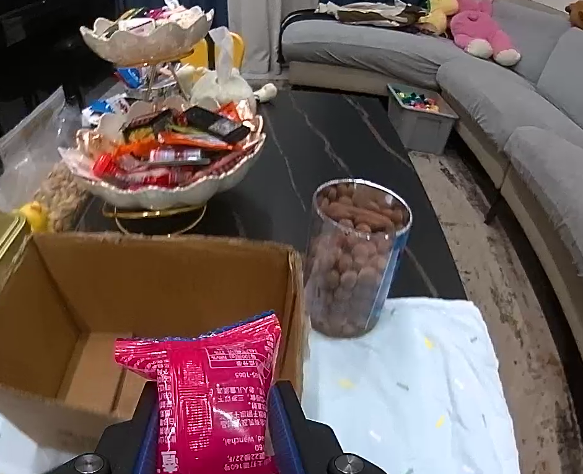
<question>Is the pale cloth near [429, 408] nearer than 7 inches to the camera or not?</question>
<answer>No.</answer>
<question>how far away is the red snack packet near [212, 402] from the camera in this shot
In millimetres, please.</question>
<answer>99 millimetres.</answer>
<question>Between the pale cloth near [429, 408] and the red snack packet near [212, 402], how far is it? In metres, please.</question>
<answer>0.326 metres.</answer>
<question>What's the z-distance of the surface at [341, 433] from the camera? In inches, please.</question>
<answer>12.8 inches.</answer>
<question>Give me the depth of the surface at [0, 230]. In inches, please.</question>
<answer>13.3 inches.</answer>
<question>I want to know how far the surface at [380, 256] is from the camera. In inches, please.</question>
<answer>13.5 inches.</answer>
